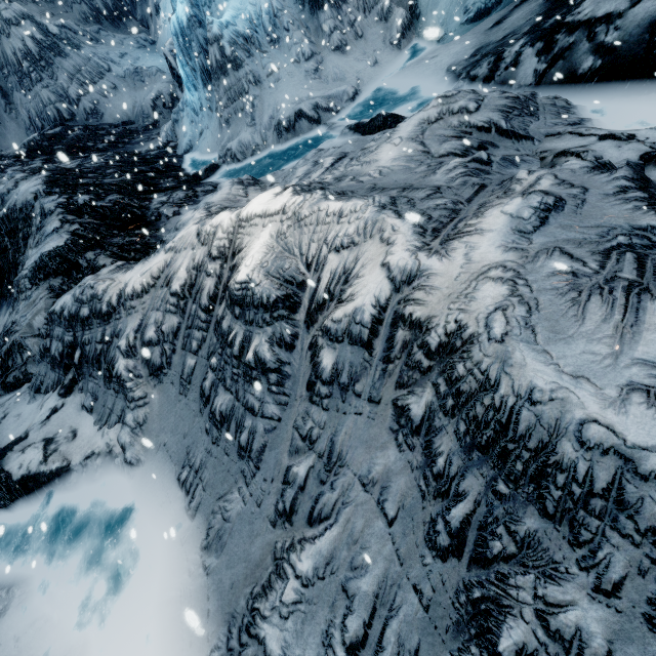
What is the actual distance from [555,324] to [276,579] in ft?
9.80

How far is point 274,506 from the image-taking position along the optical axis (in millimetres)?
3252

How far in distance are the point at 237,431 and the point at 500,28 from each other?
1039 centimetres

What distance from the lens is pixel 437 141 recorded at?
206 inches

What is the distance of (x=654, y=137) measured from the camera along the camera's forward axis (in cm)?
405

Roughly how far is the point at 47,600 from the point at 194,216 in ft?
20.0

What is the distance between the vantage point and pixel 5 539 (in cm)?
551

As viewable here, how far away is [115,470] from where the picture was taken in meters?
5.09

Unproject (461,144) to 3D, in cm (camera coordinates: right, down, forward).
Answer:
(204, -280, 500)

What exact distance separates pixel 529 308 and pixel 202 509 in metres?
4.04

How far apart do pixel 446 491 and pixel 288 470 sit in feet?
5.31

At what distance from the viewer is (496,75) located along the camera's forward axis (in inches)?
267

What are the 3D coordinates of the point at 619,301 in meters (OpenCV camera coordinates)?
(1.81, -0.16, 2.03)

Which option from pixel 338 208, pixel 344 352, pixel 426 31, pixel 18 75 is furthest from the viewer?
pixel 18 75

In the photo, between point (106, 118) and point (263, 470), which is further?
point (106, 118)

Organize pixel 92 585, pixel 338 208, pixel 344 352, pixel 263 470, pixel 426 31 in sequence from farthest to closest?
pixel 426 31 > pixel 92 585 > pixel 338 208 > pixel 263 470 > pixel 344 352

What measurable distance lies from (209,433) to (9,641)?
141 inches

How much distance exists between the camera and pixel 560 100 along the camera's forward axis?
5418mm

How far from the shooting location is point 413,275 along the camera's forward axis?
9.60 ft

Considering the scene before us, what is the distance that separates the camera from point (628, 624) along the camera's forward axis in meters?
1.45

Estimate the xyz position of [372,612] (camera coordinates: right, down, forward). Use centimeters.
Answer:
(32, 202, 232)

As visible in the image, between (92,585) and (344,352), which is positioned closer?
(344,352)

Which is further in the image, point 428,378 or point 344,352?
point 344,352
